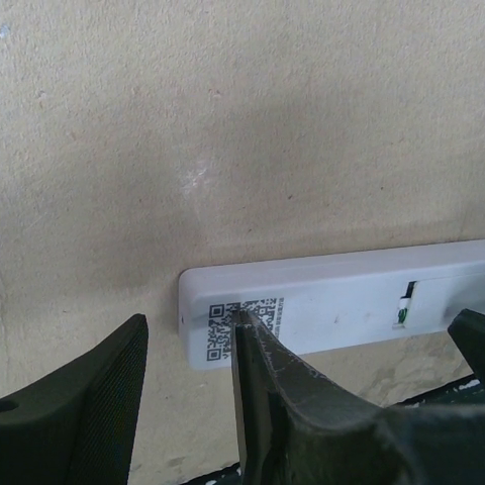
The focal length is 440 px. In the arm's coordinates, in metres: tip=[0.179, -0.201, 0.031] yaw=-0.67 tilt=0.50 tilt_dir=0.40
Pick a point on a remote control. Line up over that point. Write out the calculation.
Remote control: pixel (349, 303)
Spot straight below the gripper: (192, 312)
Offset right in the picture: about 0.063 m
Offset up in the picture: about -0.005 m (measured parallel to the ground, though from here the point appears above the landing spot)
Picture right, in the arm's axes = (cos(yaw), sin(yaw)) = (cos(-0.67), sin(-0.67)) = (0.784, -0.621)
Picture up, in the arm's axes = (-sin(yaw), cos(yaw)) = (0.621, 0.784)
Move = offset right * picture right + offset up * picture up = 0.063 * (0.784, -0.621) + (-0.005) * (0.621, 0.784) = (0.046, -0.043) m
Target = tip + move = (0.179, -0.201) + (0.046, -0.043) = (0.225, -0.244) m
Distance to move = sqrt(0.046^2 + (-0.043)^2) = 0.063 m
Lined up before moving (within 0.02 m)? 0.063 >= 0.02, so no
